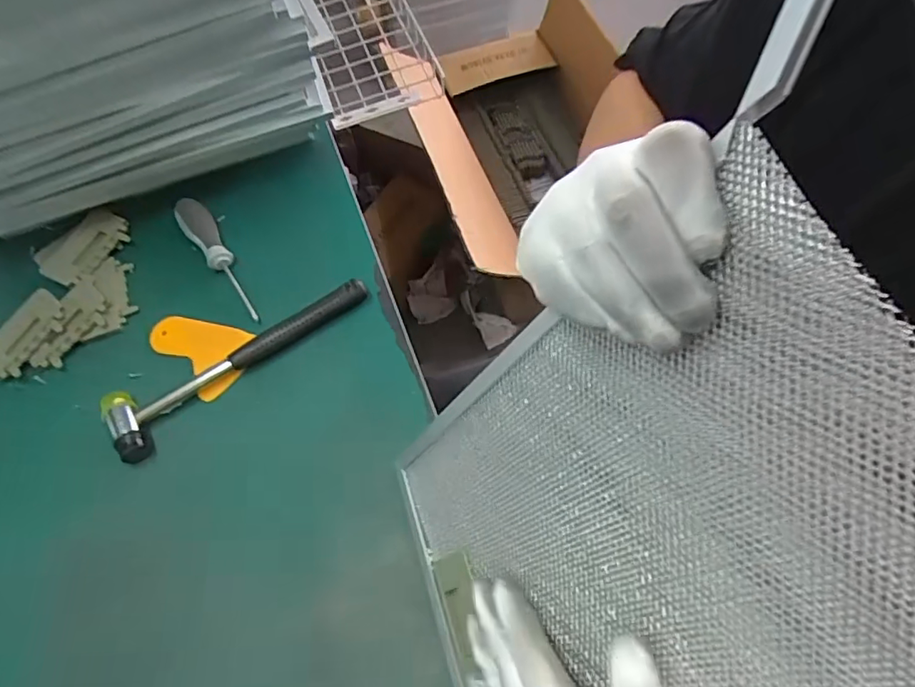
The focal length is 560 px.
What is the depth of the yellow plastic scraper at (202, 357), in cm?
51.3
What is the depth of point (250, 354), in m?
0.486
